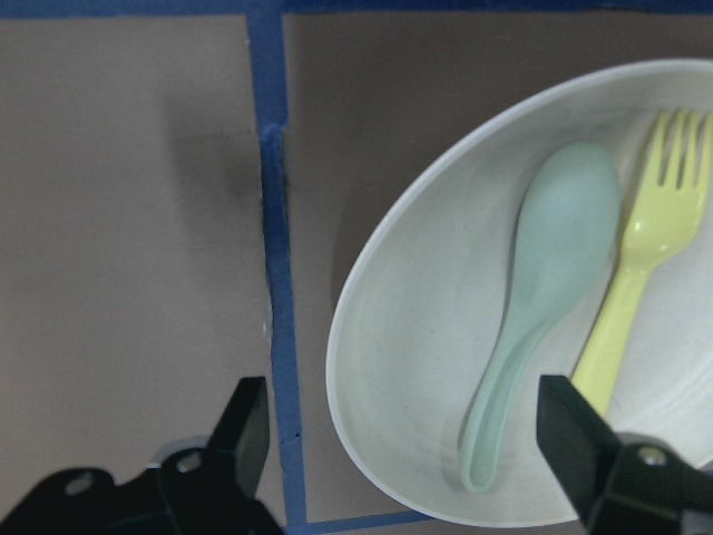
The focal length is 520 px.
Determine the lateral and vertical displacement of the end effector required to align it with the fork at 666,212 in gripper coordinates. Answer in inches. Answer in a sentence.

Aligning the claw with the fork at 666,212 in the gripper's frame takes 3.5 inches to the right and 2.1 inches up.

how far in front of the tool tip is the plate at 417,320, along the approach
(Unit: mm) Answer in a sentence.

Along where the gripper points, the separation between its tips and the plate at 417,320 is 47 millimeters.

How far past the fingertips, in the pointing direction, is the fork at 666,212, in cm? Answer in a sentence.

Measured along the approach axis, the fingertips are short of the fork at 666,212 by 2.9 centimeters.

